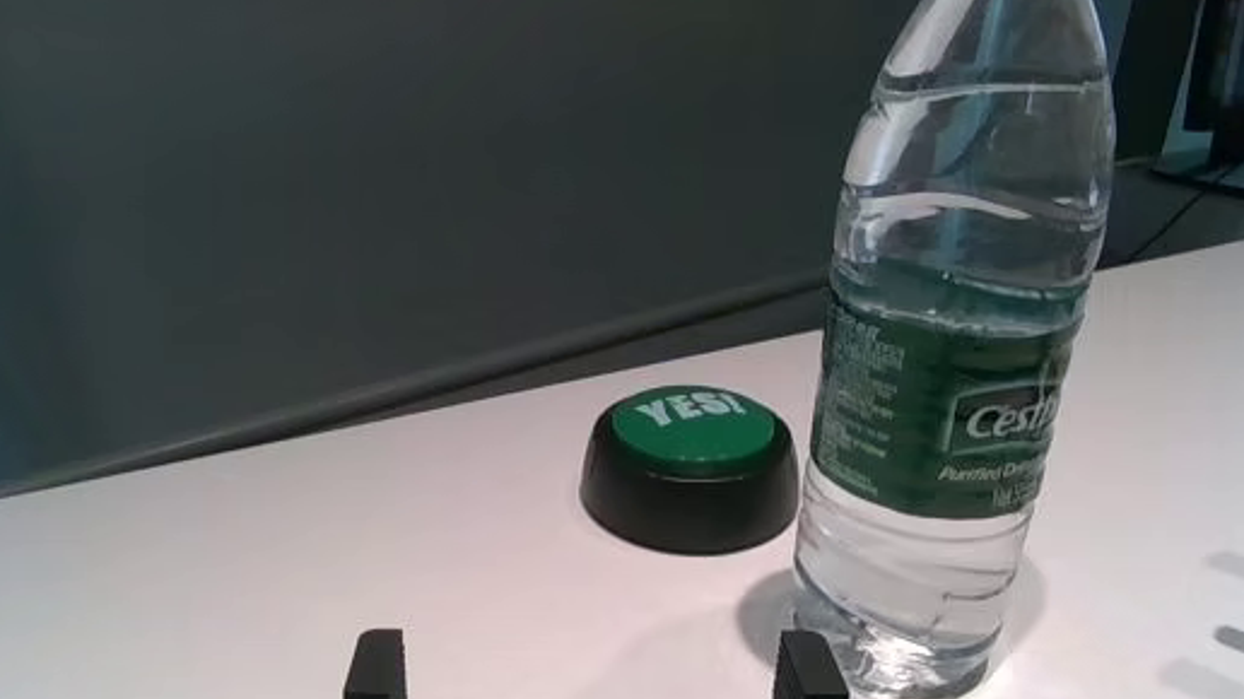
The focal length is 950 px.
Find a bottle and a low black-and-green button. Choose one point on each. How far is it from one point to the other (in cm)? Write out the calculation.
Bottle: at (975, 186), depth ~ 20.6 cm
Low black-and-green button: at (690, 463), depth ~ 33.6 cm
Difference in the image plane ~ 8.1 cm
Depth difference = 33.6 - 20.6 = 13.0 cm
Straight-line distance = sqrt(difference in the image plane**2 + depth difference**2) = sqrt(8.1**2 + 13.0**2) = 15.3 cm
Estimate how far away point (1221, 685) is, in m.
0.280
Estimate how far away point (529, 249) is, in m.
0.833
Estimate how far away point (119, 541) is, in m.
0.365
